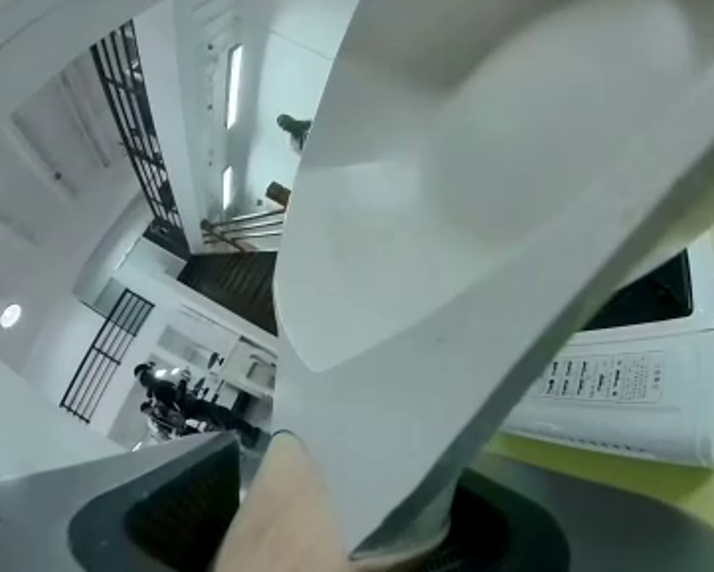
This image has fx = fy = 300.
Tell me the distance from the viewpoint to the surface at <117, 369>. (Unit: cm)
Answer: About 506.4 cm.
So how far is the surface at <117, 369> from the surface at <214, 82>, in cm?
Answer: Looks like 588.9 cm.
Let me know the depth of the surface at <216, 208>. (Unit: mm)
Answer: Maybe 5248 mm.
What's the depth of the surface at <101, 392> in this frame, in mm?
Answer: 4772 mm or so.
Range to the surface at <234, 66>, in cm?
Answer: That's 260.9 cm.
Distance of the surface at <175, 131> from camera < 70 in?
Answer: No.
